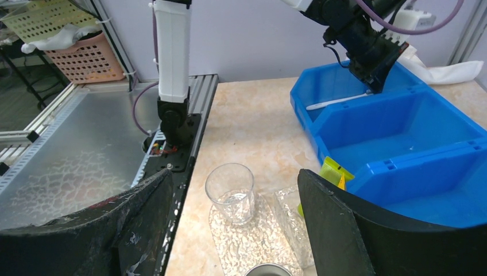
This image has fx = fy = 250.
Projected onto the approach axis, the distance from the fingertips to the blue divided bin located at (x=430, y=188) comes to 0.128 m.
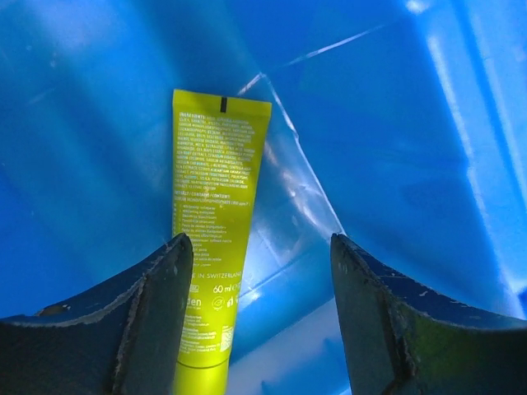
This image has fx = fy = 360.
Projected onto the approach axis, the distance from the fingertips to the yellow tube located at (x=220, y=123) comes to 0.048 m.
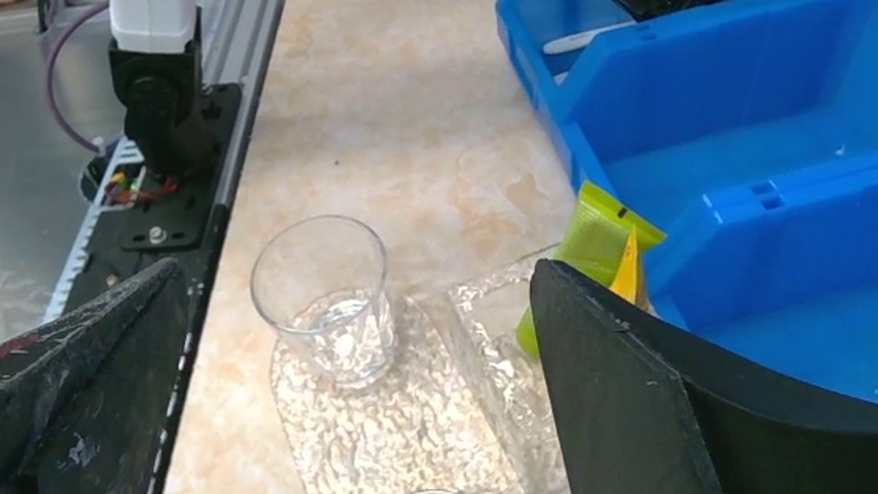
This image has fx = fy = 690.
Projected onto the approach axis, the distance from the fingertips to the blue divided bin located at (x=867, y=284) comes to 0.146 m.
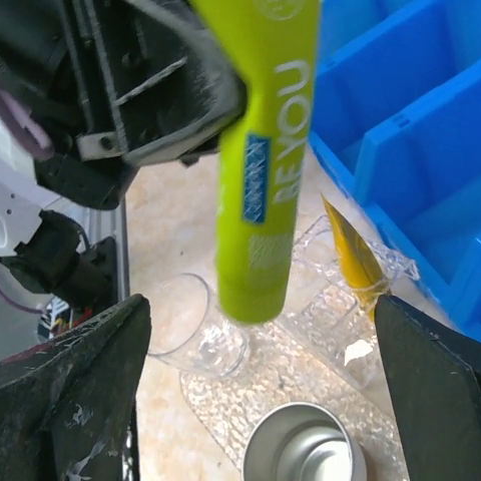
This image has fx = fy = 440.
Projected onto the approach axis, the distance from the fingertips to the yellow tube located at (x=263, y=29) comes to 0.020 m.
